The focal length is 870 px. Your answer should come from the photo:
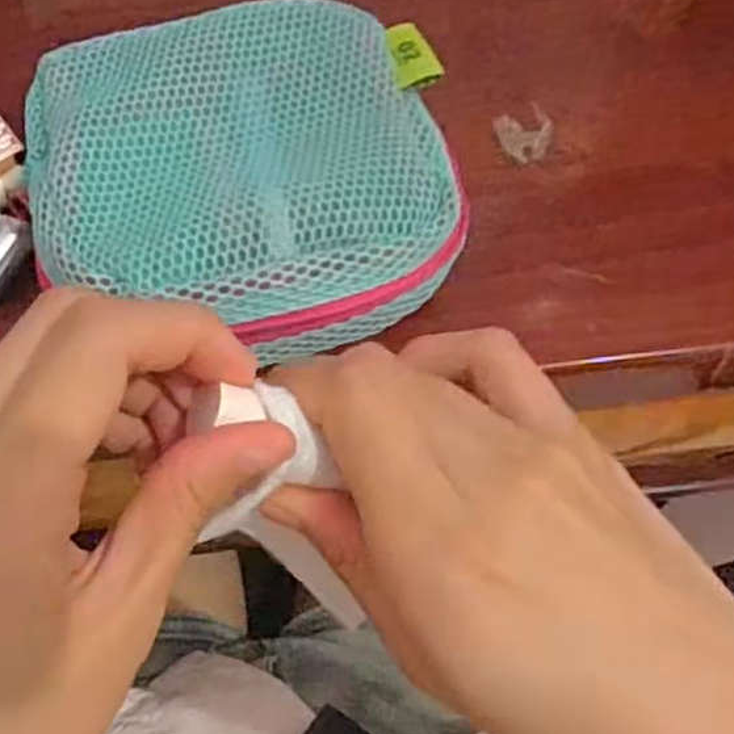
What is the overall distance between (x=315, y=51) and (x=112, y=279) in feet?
0.438

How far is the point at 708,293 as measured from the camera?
0.467m

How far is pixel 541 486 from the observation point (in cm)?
19.6

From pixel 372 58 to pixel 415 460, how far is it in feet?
0.705

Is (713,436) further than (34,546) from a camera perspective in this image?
Yes

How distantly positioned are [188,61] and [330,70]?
53mm

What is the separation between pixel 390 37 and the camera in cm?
36.3

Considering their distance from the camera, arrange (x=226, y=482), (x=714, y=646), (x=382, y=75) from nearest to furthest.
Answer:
(x=226, y=482), (x=714, y=646), (x=382, y=75)

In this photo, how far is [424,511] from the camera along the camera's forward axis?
18.4 cm

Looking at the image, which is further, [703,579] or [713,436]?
[713,436]

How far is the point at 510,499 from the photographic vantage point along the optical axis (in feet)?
0.623

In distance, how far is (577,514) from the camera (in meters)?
0.194

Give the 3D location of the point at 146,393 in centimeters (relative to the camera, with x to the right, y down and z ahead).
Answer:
(-5.1, 0.6, 19.6)

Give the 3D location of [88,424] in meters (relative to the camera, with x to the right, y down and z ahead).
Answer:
(-0.051, 0.011, 0.155)

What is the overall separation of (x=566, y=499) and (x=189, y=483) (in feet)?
0.268

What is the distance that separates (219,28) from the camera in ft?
1.177

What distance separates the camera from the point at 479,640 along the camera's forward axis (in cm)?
18.2

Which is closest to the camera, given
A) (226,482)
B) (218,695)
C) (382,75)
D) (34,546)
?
(34,546)

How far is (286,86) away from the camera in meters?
0.347

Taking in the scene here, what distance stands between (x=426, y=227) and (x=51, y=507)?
0.627 ft

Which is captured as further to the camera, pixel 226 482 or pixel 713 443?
pixel 713 443

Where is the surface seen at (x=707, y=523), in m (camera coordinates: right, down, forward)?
(0.279, 0.138, 0.778)
